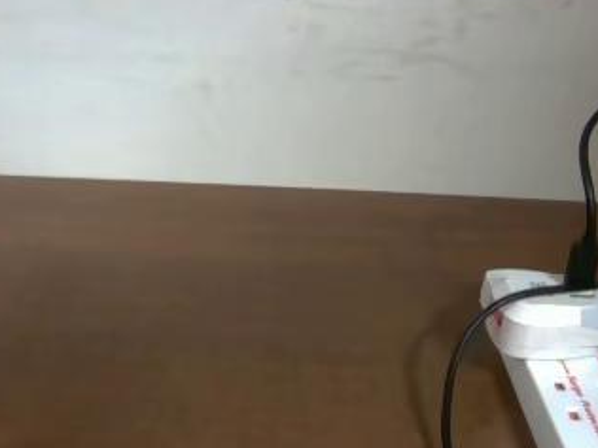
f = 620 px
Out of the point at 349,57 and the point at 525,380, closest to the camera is the point at 525,380.
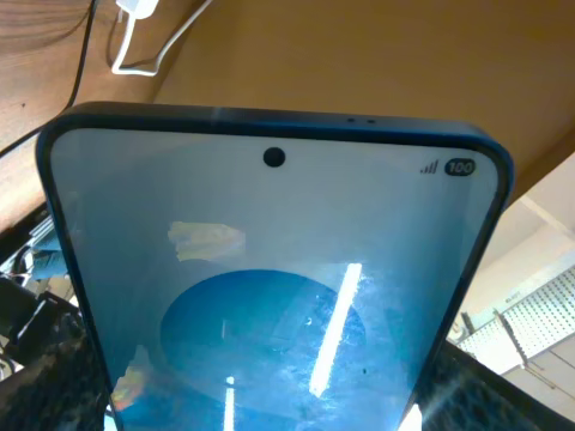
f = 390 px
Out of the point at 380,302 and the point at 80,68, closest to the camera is the point at 380,302.
